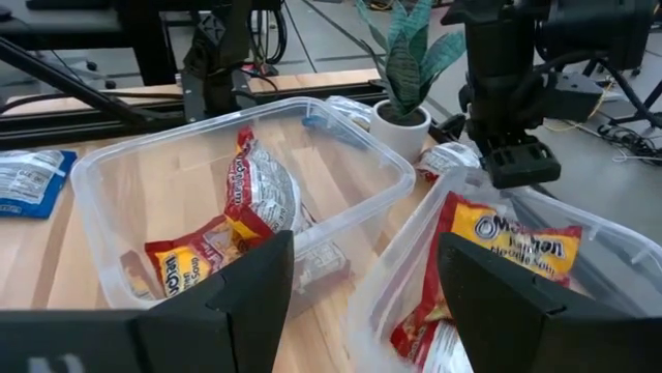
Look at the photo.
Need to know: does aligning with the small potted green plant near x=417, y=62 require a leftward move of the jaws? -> No
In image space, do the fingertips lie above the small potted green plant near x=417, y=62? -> No
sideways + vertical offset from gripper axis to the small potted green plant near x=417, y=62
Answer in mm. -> Right by 103 millimetres, up by 57 millimetres
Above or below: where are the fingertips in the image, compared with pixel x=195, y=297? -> Above
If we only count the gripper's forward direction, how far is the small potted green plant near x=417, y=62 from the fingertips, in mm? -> 412 millimetres
